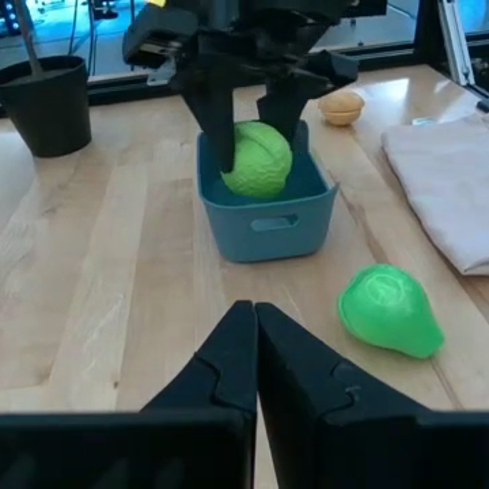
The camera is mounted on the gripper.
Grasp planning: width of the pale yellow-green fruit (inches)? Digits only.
1.6
